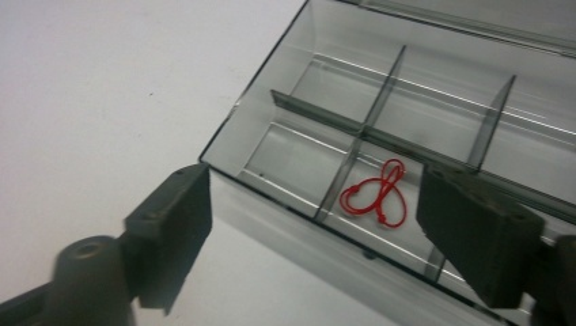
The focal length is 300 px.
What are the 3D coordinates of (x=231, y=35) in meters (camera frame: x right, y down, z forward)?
(-0.044, -0.103, 0.236)

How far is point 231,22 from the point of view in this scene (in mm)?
242

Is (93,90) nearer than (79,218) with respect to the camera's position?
No

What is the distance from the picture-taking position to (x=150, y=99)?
0.227 metres

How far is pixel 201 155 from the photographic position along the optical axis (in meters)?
0.145

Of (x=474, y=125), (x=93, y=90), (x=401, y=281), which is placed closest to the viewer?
(x=401, y=281)

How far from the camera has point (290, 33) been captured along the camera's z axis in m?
0.168

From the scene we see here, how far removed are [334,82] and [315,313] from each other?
142mm

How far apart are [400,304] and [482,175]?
0.266 feet

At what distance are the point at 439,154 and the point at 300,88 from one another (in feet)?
0.317

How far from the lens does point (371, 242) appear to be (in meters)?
0.157

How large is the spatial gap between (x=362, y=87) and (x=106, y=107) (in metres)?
0.196

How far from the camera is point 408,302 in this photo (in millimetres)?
145

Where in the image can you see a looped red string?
[376, 194]

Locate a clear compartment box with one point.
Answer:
(285, 197)

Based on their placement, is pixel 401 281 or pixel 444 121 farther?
pixel 444 121

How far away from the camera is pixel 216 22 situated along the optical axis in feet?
0.804

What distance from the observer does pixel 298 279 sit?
15.8 cm

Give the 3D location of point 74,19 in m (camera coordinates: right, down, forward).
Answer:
(-0.207, -0.140, 0.285)
